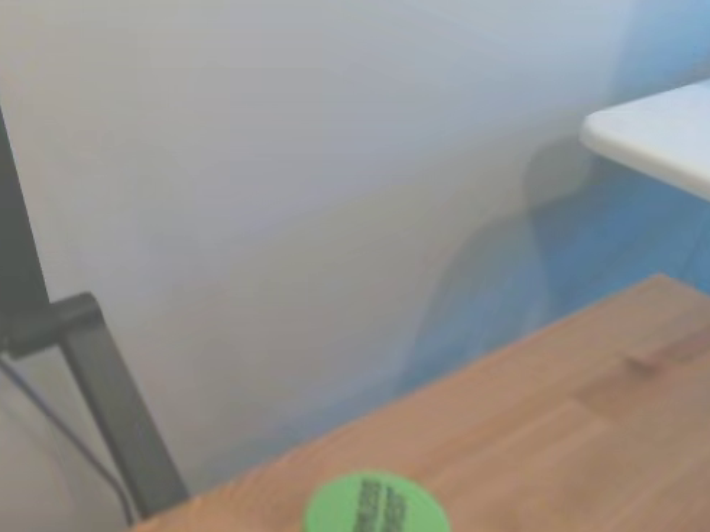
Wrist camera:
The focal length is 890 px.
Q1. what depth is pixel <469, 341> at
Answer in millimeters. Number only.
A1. 948

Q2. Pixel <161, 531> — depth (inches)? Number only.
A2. 16.0

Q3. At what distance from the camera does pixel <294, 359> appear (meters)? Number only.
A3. 0.780

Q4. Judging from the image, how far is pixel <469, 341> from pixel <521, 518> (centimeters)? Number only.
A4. 51.7

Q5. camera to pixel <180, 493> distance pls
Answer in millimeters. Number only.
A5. 488

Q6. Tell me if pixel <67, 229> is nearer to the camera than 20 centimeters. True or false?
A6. False

